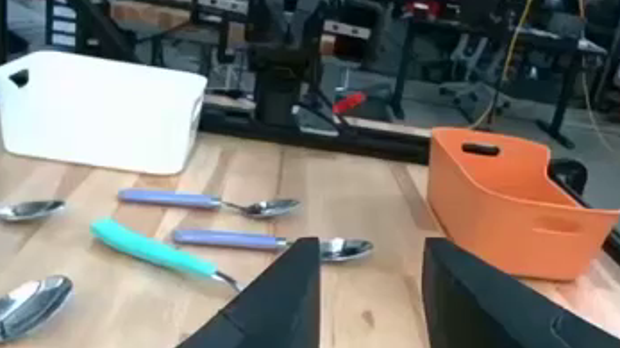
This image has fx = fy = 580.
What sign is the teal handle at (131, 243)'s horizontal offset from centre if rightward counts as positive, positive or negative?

negative

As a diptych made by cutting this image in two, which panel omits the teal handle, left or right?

right

